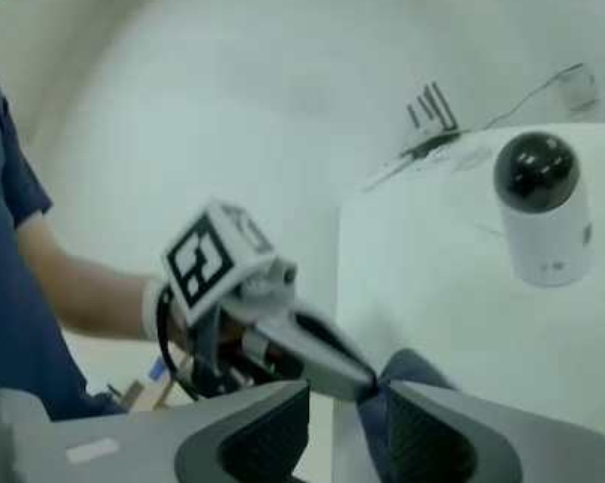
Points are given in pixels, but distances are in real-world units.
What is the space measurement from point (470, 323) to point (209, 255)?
214mm

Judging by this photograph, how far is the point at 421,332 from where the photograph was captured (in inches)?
7.23

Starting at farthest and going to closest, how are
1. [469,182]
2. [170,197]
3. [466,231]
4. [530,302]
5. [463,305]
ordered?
[170,197], [469,182], [466,231], [463,305], [530,302]

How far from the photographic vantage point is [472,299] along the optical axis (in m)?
0.168

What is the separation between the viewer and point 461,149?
0.564 meters

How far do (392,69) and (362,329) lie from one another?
1.149 m

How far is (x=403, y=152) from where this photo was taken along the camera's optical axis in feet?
2.952

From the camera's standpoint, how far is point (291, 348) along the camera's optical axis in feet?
0.465

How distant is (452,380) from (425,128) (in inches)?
35.65

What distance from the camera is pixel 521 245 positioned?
0.130m

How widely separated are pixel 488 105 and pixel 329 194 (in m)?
0.861

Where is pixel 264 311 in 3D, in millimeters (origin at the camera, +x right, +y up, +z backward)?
(-29, -51, -166)

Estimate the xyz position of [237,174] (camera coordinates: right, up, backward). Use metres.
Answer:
(-0.325, 0.333, -1.142)

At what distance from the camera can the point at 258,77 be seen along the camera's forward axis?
0.983m

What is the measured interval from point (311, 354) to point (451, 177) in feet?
1.654

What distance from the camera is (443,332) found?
164mm

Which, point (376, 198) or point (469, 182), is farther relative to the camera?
point (376, 198)

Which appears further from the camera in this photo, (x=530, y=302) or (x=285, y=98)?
(x=285, y=98)

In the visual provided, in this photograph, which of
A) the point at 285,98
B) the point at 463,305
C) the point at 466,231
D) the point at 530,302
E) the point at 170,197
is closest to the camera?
the point at 530,302

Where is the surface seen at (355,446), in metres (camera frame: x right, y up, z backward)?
(0.034, -0.158, -0.131)

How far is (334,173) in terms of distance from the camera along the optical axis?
107.3 centimetres

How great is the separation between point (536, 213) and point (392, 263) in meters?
0.229

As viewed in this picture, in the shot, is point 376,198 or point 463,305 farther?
point 376,198
